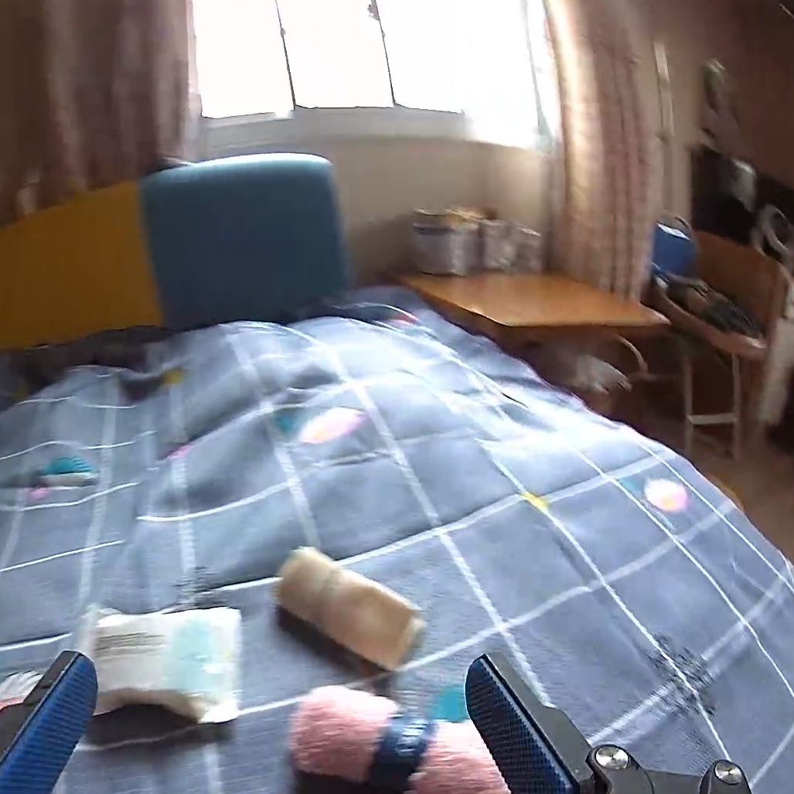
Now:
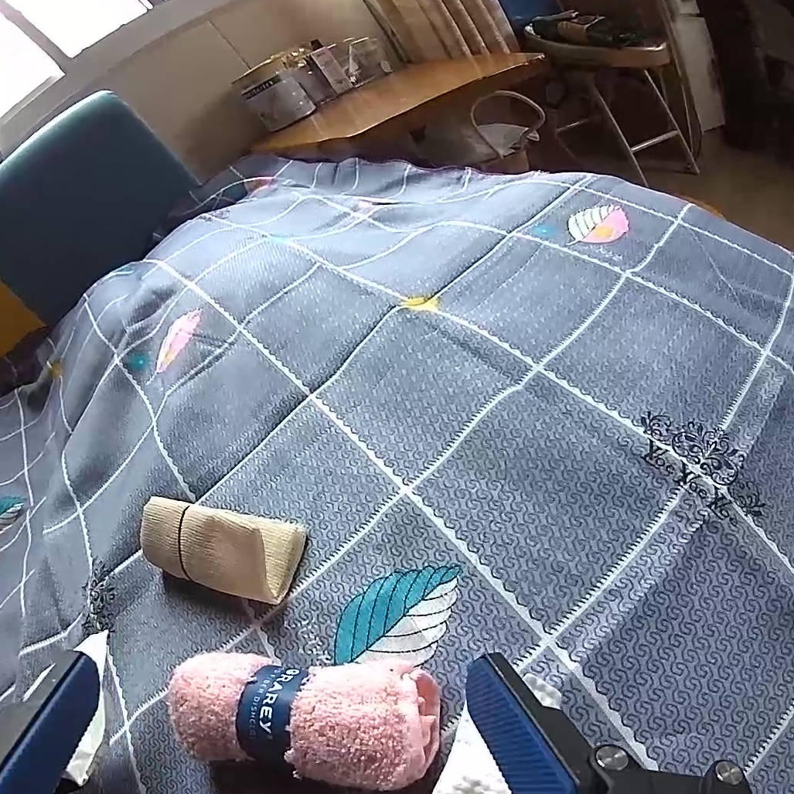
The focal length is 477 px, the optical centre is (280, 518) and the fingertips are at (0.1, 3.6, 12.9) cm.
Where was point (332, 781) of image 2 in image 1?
out of view
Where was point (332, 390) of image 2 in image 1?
[459, 533]
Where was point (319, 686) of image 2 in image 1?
[450, 732]
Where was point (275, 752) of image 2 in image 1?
[397, 773]
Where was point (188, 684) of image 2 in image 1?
[334, 705]
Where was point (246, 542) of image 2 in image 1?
[398, 617]
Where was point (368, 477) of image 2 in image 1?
[475, 607]
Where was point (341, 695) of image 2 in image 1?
[469, 741]
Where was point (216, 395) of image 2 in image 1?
[358, 488]
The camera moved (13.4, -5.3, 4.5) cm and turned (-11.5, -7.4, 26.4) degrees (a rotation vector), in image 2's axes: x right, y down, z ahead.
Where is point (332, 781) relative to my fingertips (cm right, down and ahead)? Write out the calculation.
In image 1: out of view, so can't triangulate
Depth ≈ 16.3 cm
Right of the camera ≈ 2.0 cm
Down from the camera ≈ 10.1 cm
Offset = (right, down, depth) - fingertips = (2.0, 10.1, 16.3) - (0.1, 3.6, 12.9) = (1.9, 6.5, 3.4) cm
Would the fingertips close on that exact spot? no
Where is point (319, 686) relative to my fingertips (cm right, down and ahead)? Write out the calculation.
In image 1: (450, 732)
Lens distortion: too large to triangulate
Depth ≈ 17.5 cm
Right of the camera ≈ 1.5 cm
Down from the camera ≈ 6.5 cm
Offset = (right, down, depth) - fingertips = (1.5, 6.5, 17.5) - (0.1, 3.6, 12.9) = (1.4, 2.9, 4.6) cm
Would the fingertips close on that exact spot? no
